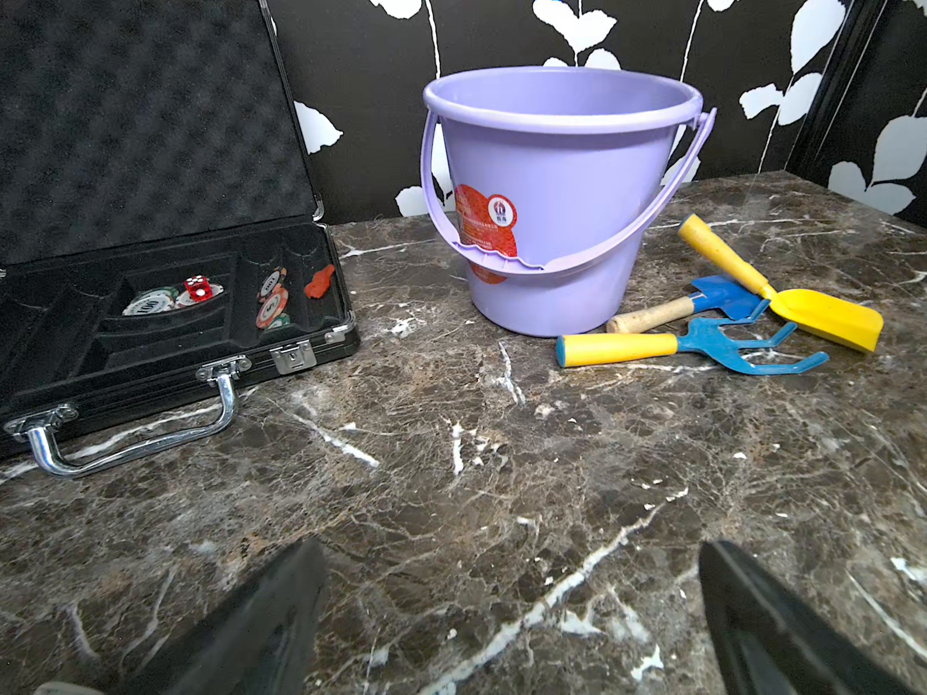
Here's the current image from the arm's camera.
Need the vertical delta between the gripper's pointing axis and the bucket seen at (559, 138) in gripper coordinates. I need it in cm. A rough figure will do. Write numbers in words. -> up by eight centimetres
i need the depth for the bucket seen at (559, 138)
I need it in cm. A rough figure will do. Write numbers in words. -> twenty-four centimetres
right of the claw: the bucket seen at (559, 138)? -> yes
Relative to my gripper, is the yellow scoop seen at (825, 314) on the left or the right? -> right
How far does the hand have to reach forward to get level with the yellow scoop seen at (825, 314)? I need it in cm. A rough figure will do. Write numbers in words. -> twenty-seven centimetres
